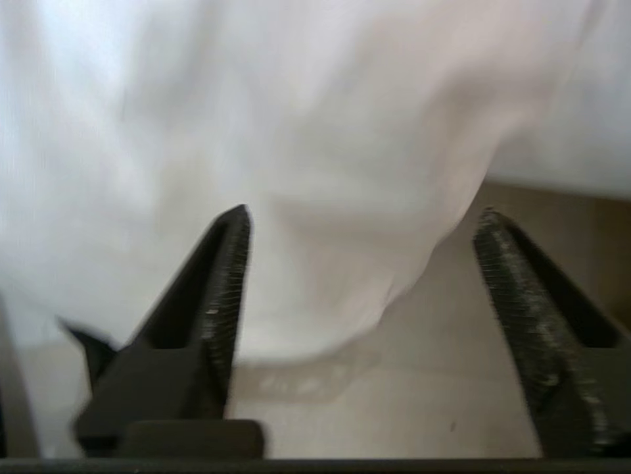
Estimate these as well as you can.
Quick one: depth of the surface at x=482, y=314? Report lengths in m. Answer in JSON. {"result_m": 0.692}
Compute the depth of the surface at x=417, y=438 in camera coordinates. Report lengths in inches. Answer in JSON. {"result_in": 27.4}
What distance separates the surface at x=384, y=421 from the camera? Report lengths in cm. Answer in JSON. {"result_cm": 69.8}
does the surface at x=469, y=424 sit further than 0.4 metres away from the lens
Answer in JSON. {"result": true}
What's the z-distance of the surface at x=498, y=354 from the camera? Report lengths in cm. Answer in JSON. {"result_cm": 69.0}
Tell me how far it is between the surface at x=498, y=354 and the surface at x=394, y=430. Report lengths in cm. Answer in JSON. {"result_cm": 21.5}
